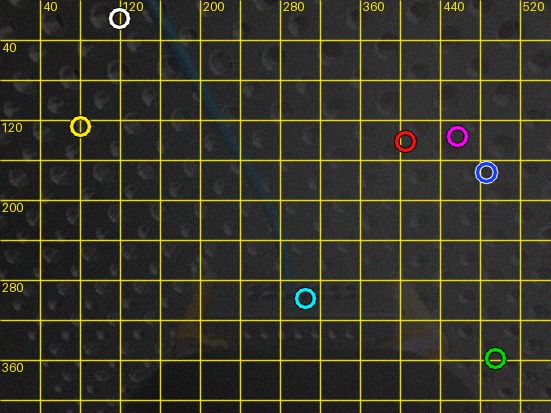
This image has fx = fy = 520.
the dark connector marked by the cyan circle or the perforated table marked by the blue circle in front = The dark connector.
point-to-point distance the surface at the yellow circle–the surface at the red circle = 5 in.
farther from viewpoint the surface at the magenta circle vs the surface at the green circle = The surface at the green circle.
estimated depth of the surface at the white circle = 8 in.
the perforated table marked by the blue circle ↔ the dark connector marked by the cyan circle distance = 5 in.
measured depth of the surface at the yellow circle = 8 in.
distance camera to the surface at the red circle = 8 in.
